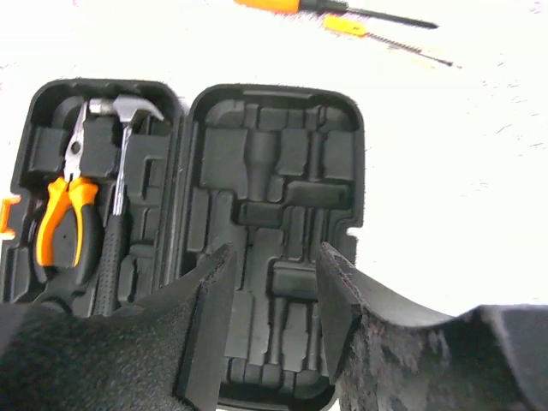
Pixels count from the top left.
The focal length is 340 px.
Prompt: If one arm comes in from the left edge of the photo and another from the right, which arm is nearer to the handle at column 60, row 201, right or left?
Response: left

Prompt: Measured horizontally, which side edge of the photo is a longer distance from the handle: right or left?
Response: right

